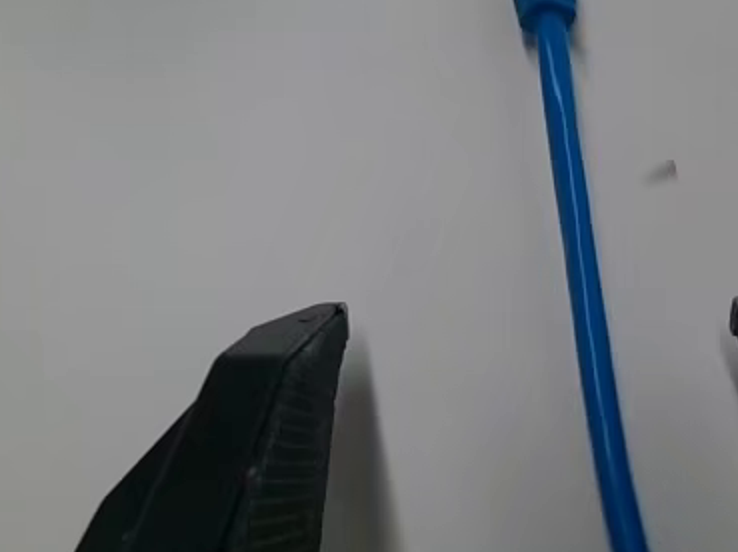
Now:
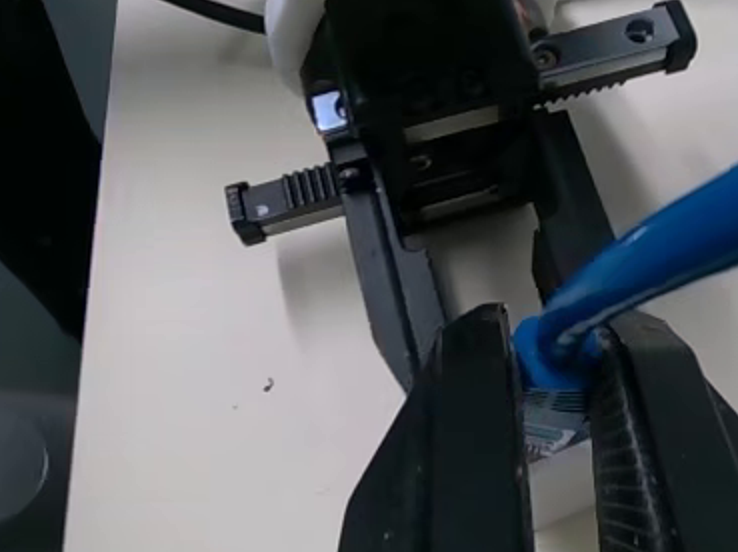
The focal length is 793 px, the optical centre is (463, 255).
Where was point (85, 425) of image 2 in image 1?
out of view
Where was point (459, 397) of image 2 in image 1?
on the gripper
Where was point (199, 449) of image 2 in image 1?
out of view
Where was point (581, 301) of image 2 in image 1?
on the gripper
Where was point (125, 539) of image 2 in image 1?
out of view
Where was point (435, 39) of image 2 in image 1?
out of view
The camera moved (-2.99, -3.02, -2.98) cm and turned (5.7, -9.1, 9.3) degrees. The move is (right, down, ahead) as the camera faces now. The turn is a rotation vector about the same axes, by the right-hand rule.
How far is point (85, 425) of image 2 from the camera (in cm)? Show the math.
Same point in image 1: out of view, so can't triangulate
Estimated depth ≈ 17.8 cm
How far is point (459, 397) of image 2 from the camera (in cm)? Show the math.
Same point in image 1: it moves with the camera, so can't triangulate
Estimated depth ≈ 7.3 cm
